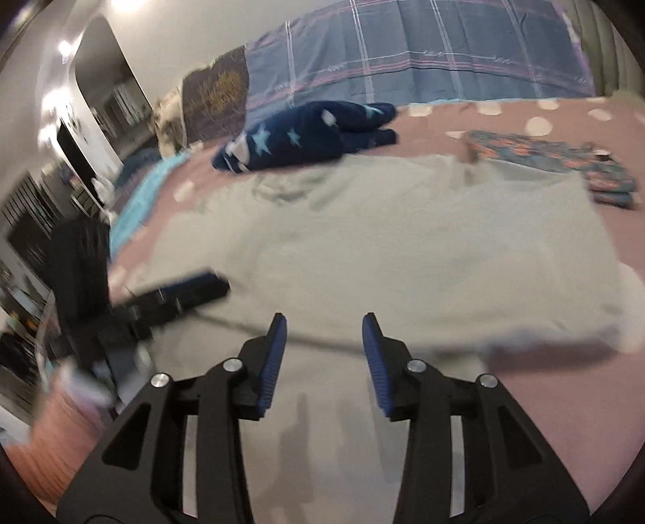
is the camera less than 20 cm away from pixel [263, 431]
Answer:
yes
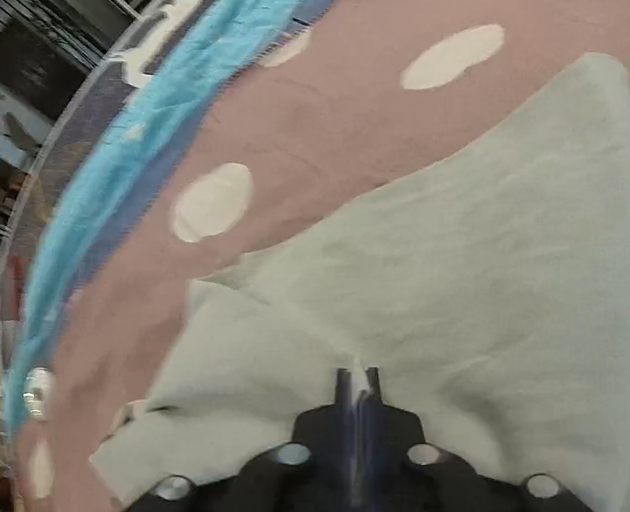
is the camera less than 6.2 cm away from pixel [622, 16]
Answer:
no
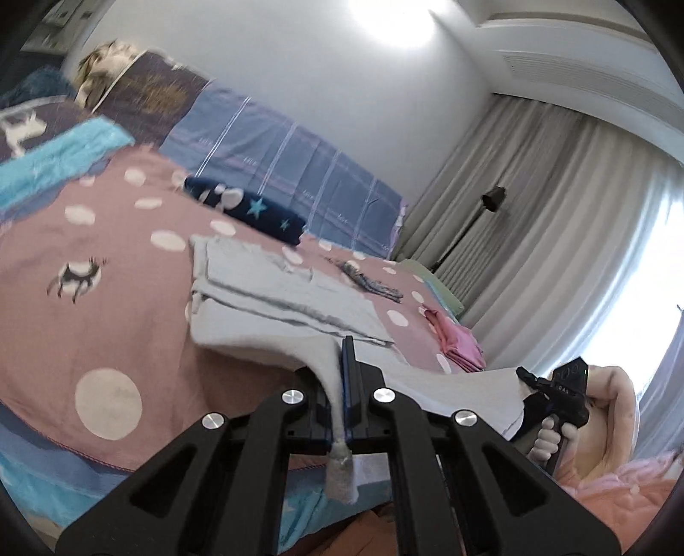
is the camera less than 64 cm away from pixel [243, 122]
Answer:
no
